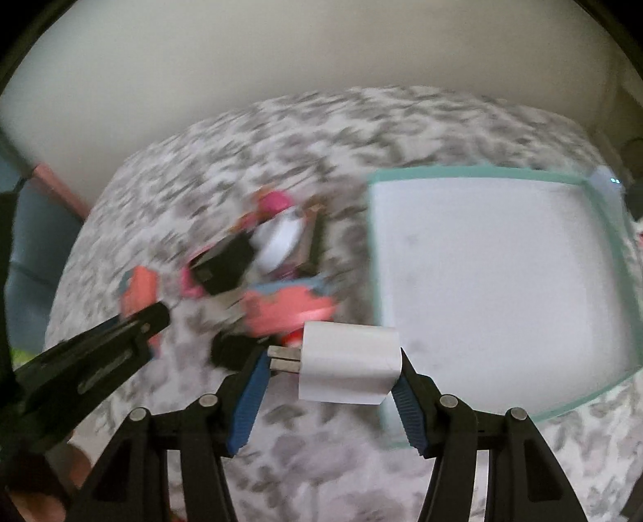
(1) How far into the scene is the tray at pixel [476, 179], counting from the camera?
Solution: 220mm
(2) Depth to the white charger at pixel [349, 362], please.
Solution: 93mm
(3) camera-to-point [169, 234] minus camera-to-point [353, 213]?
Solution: 70mm
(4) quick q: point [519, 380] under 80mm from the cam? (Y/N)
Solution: N
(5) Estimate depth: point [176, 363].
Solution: 227mm
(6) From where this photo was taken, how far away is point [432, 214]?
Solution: 229mm
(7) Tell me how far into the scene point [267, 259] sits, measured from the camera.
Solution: 214mm
